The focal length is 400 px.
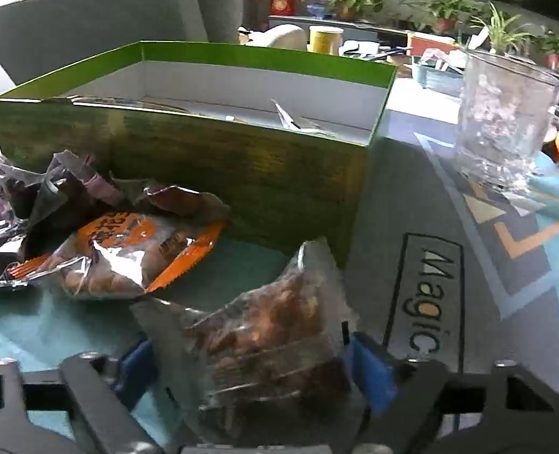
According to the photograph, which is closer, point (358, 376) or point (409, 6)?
point (358, 376)

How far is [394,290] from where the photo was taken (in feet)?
0.652

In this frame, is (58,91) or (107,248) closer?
(107,248)

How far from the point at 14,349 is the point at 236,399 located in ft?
0.362

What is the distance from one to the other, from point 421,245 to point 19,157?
29.1cm

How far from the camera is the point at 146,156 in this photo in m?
0.215

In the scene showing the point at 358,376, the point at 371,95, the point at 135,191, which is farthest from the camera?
the point at 371,95

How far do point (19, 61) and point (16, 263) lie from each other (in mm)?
841

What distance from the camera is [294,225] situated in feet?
0.678

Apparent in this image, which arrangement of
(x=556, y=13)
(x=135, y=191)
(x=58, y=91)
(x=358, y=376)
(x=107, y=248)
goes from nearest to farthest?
1. (x=358, y=376)
2. (x=107, y=248)
3. (x=135, y=191)
4. (x=58, y=91)
5. (x=556, y=13)

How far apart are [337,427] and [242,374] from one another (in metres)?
0.042

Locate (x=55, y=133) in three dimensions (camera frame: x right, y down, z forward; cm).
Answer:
(-14.5, -6.3, 22.9)

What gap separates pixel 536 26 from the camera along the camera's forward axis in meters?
1.963

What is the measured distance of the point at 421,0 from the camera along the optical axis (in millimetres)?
2171

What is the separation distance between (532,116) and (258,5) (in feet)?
8.428

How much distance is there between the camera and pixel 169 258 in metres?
0.161

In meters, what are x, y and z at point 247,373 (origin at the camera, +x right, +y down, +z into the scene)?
(-0.010, 0.045, 0.117)

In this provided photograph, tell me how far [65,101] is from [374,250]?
0.207 metres

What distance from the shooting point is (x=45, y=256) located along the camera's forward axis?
0.183m

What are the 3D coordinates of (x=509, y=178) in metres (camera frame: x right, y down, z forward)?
(0.187, -0.040, 0.287)

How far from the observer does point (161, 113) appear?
19.6 cm

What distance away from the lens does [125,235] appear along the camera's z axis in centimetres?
17.2

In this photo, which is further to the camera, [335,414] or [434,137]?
[434,137]
